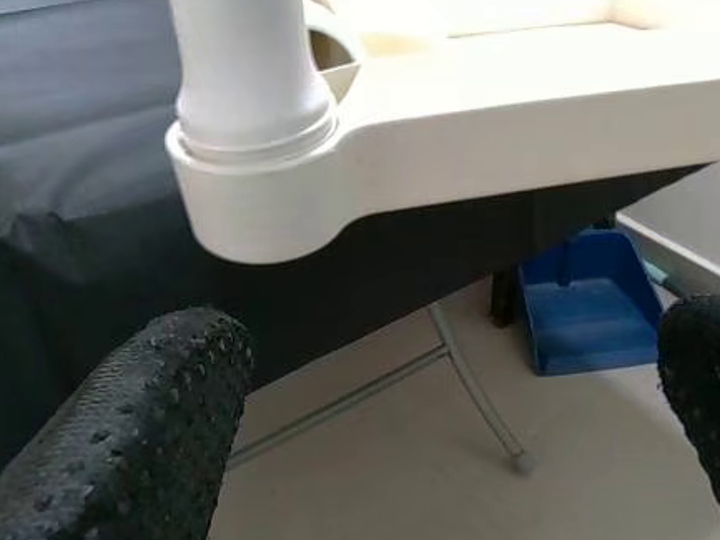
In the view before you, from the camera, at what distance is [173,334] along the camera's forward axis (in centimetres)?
8.5

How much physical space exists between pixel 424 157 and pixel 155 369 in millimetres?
147

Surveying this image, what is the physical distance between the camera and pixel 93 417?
0.069 m

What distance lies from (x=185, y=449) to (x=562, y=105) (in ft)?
0.568

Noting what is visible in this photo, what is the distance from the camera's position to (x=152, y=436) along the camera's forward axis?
0.229 feet

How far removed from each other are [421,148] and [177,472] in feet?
0.497

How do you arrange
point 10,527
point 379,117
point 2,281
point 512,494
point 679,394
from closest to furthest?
point 10,527 < point 679,394 < point 379,117 < point 2,281 < point 512,494

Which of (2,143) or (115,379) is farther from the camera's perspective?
(2,143)

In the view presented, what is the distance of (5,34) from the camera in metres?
0.452

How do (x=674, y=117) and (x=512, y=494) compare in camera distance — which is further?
(x=512, y=494)

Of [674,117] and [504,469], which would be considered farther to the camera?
[504,469]

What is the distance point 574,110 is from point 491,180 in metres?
0.035

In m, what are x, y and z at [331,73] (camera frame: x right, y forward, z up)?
(-0.009, 0.214, 0.063)

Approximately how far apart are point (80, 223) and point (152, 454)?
233 mm

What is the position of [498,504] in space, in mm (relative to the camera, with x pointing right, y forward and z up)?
(188, 903, -318)

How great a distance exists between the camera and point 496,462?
94.8 cm

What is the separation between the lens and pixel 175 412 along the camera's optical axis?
0.075 metres

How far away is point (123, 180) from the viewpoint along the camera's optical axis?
297 mm

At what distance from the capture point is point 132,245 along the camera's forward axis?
11.24 inches

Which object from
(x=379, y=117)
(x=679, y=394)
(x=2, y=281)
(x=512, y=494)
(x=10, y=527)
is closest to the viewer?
(x=10, y=527)

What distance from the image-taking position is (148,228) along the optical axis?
28.7 centimetres

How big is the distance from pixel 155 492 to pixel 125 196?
23.9 centimetres

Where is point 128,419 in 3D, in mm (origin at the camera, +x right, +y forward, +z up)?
(-23, 69, -15)
